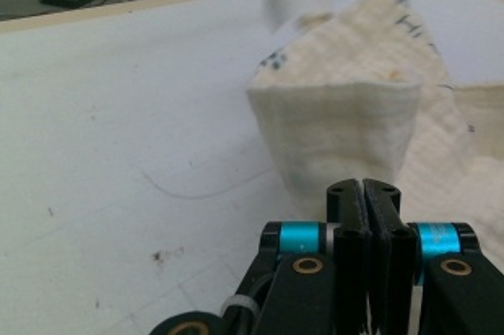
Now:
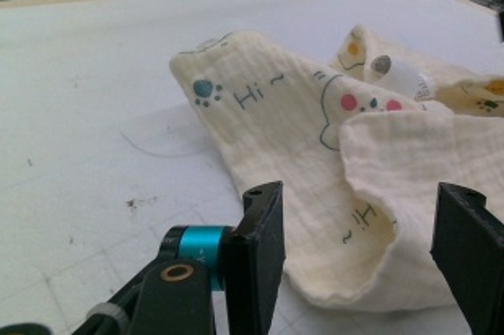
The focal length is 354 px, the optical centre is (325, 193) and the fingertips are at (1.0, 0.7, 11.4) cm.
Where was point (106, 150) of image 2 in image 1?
[128, 193]
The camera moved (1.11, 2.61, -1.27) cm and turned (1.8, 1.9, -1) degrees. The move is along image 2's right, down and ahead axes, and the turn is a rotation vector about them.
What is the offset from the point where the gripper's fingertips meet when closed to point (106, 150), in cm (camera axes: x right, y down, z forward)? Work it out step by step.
Same point in image 1: (128, 193)
Lens distortion: small
With the camera's turn undone = (128, 193) rotated by (-1.8, -1.9, 1) degrees = (112, 201)
Shift in y = 201 − 150 = 51 px
Pixels from centre = 201 − 193 = 8 px
Depth = (focal length × move down − pixels from centre × move ahead) ÷ shift = (354 × 2.61 − 8 × (-1.27)) ÷ 51 = (923.94 − (-10.16)) ÷ 51 = 934.1 ÷ 51 = 18.3 cm
Right of the camera = (x − centre x) × depth ÷ focal length = (106 − 325) × 18.3 ÷ 354 = -11.3 cm
Down from the camera = (y − centre y) × depth ÷ focal length = (150 − 193) × 18.3 ÷ 354 = -2.2 cm
From the fingertips = (right, down, depth) − fingertips = (-11.3, -2.2, 18.3) − (1.0, 0.7, 11.4) = (-12.3, -2.9, 6.9) cm
If I closed now, would that point be between the fingertips? no
